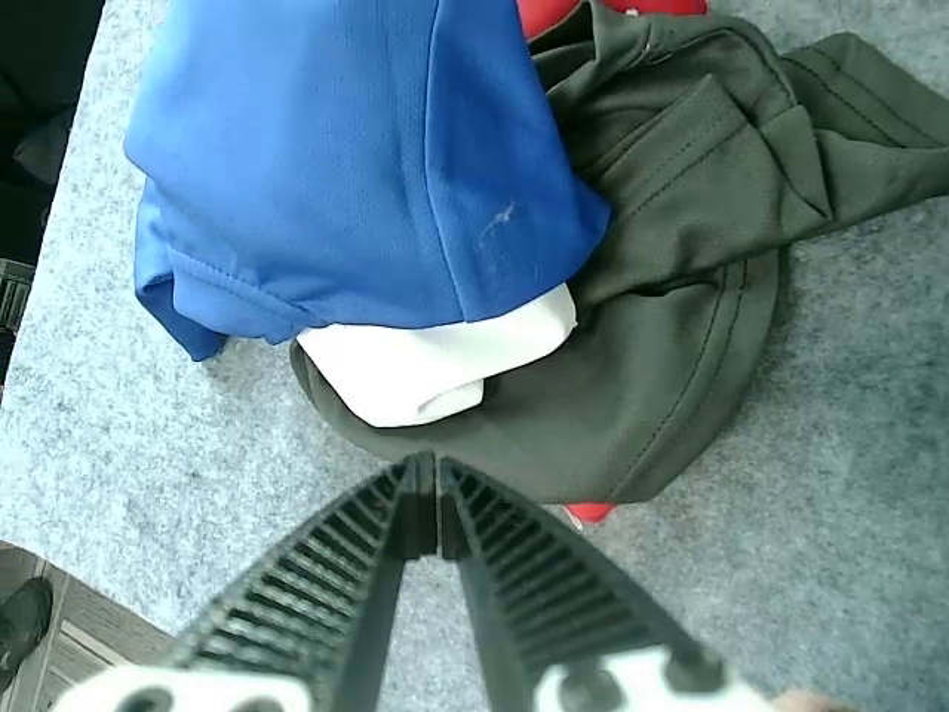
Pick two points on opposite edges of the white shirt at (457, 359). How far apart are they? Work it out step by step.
Real size: about 8.3 cm
Edges: (330, 383), (562, 341)
Size in pixels = sqrt((562 - 330)^2 + (383 - 341)^2) = 236 px
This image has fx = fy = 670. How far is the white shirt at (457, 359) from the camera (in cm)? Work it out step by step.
Distance = focal length * real size / size in pixels = 670 * 8.3 / 236 = 23.6 cm
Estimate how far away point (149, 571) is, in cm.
33.7
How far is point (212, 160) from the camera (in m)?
0.193
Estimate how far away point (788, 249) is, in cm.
23.2
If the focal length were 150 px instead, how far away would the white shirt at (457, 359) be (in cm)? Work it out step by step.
Distance = focal length * real size / size in pixels = 150 * 8.3 / 236 = 5.3 cm
